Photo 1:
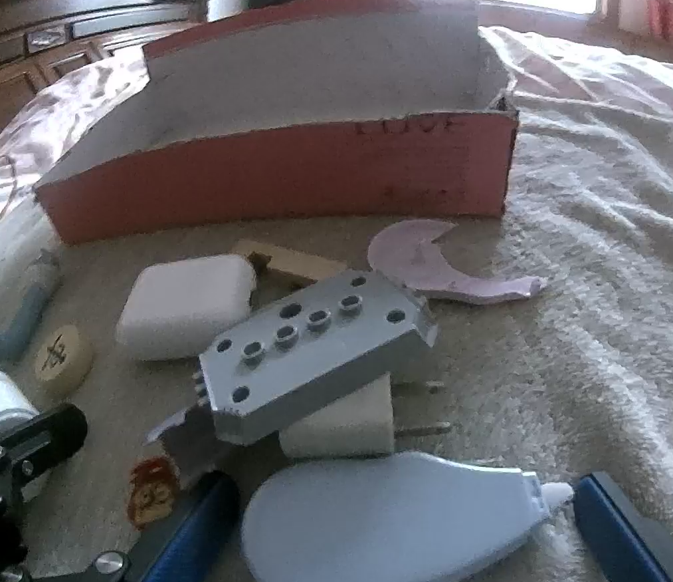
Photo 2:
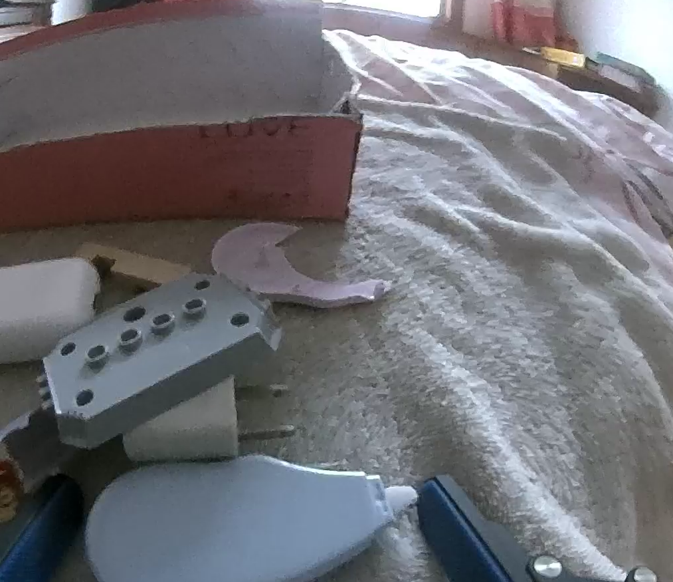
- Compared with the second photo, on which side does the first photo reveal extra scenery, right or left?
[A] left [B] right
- [A] left
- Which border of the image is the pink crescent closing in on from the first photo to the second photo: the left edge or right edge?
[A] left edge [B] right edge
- [A] left edge
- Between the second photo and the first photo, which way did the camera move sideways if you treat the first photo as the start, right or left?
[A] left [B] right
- [B] right
